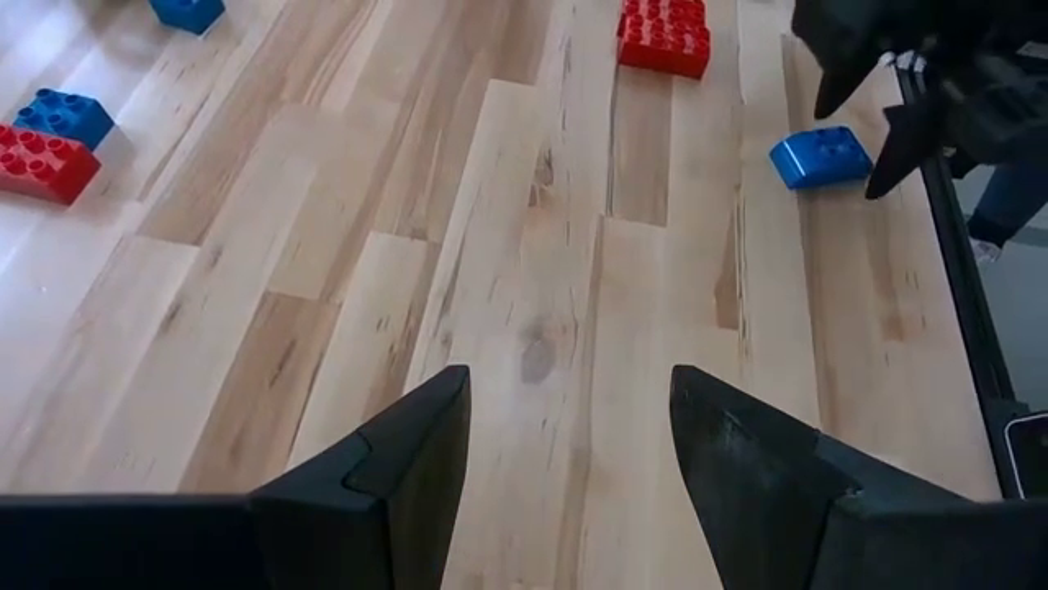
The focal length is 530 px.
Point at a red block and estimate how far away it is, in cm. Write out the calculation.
Location: (49, 166)
Edge pixels: (38, 198), (52, 137)
Size in the image = √((52 − 38)² + (198 − 137)²) = 63 px
Real size ≈ 3.5 cm
Depth = focal length × real size / size in the image = 530 × 3.5 / 63 = 29.4 cm
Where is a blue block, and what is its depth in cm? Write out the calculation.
Location: (821, 158)
Edge pixels: (775, 165), (864, 150)
Size in the image = √((864 − 775)² + (165 − 150)²) = 90 px
Real size ≈ 6.0 cm
Depth = focal length × real size / size in the image = 530 × 6.0 / 90 = 35.3 cm
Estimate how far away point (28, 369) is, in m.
0.255
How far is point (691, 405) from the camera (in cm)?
9.4
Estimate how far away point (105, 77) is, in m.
0.344
